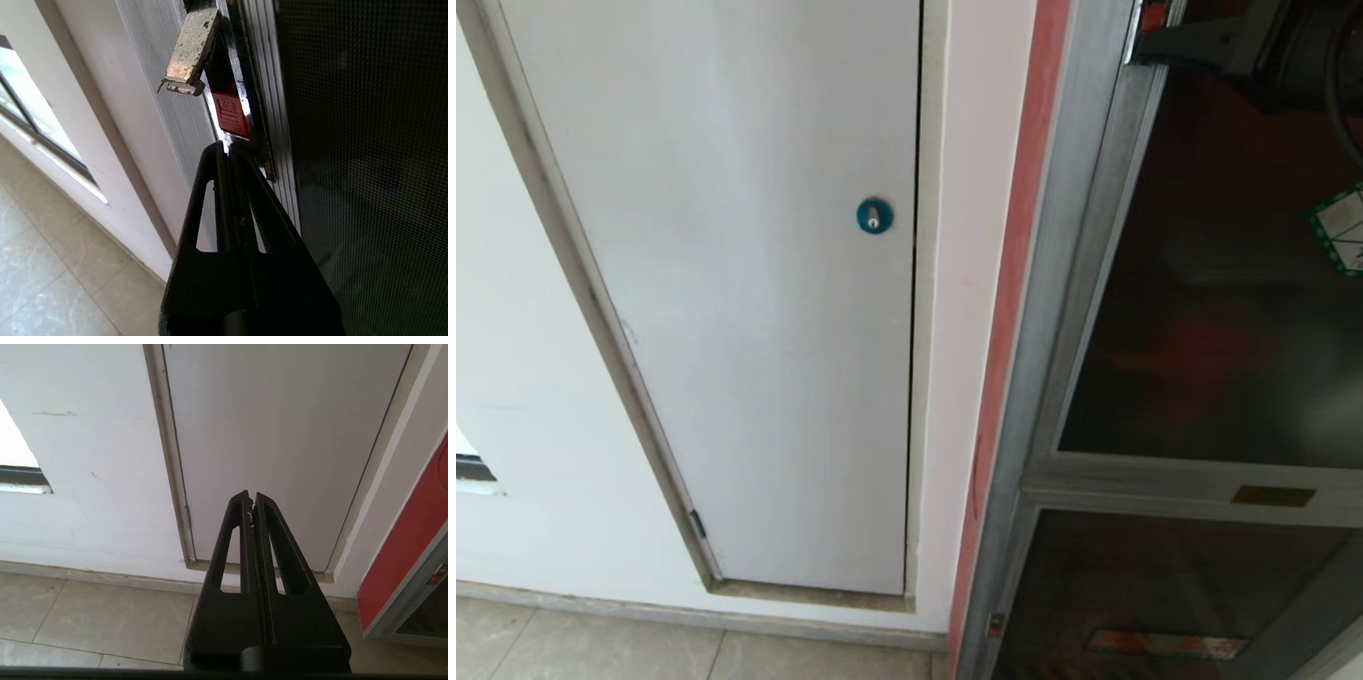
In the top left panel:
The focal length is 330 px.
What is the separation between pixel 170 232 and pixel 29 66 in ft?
2.102

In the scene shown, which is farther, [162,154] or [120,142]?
[120,142]

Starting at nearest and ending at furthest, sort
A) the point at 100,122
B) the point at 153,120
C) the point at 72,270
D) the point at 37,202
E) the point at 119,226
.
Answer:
1. the point at 153,120
2. the point at 100,122
3. the point at 119,226
4. the point at 72,270
5. the point at 37,202

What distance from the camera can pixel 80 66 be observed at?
71.1 cm

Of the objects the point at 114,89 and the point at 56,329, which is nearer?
the point at 114,89

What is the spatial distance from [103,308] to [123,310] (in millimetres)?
116

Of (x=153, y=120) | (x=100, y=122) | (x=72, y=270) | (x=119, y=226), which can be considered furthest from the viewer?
(x=72, y=270)

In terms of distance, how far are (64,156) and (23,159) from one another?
55.68 inches

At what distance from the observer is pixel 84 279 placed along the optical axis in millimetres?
1725

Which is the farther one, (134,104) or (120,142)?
(120,142)

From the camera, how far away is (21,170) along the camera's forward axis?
2.656 metres

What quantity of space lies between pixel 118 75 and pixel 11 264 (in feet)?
6.063

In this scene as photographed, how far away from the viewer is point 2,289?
179.5 centimetres

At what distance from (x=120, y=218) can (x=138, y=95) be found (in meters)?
0.847

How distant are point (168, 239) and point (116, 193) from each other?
23.3 cm

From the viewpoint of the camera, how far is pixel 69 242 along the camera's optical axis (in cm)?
194.2

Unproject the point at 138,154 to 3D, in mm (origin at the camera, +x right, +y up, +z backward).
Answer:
(-213, 35, -810)

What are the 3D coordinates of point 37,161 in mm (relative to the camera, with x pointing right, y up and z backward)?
(-1357, 46, -2324)

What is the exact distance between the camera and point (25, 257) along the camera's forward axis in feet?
6.365

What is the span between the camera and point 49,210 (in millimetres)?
2205

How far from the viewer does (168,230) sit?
105.2 centimetres

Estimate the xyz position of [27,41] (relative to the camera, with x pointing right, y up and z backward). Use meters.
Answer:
(-0.485, 0.313, -0.782)

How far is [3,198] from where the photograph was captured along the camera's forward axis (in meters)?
2.432
